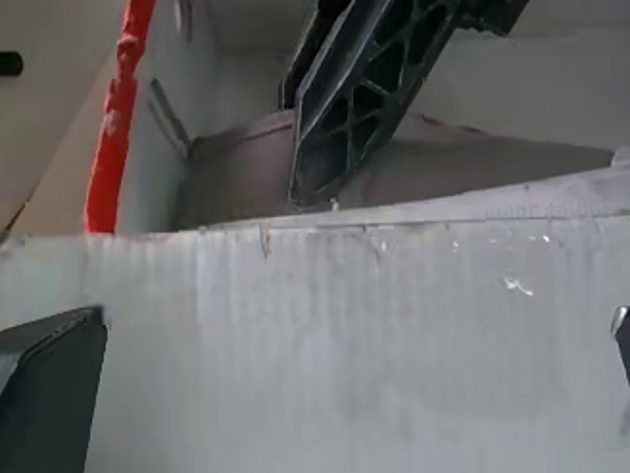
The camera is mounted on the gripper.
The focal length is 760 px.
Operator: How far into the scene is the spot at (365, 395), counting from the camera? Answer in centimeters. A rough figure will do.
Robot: 16 cm
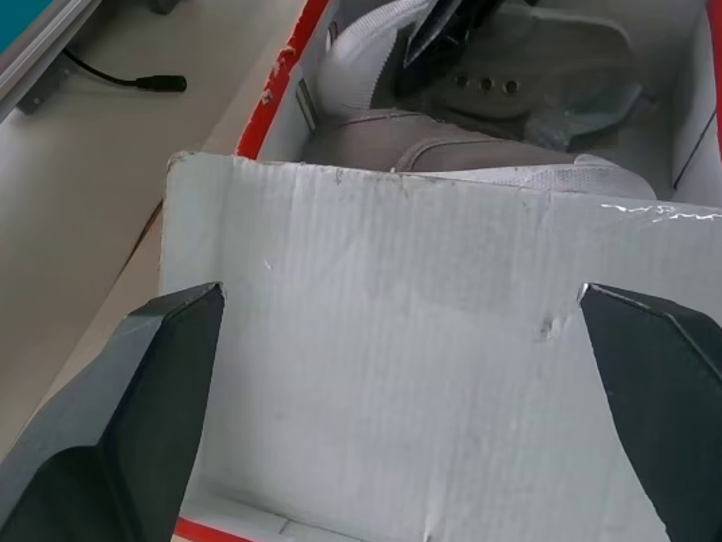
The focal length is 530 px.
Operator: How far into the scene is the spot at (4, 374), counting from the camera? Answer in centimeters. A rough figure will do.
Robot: 28 cm
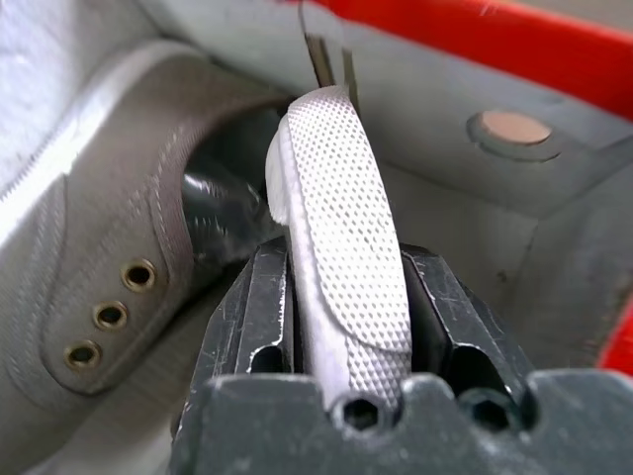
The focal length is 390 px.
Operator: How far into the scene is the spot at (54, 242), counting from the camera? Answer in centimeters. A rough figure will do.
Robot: 9 cm
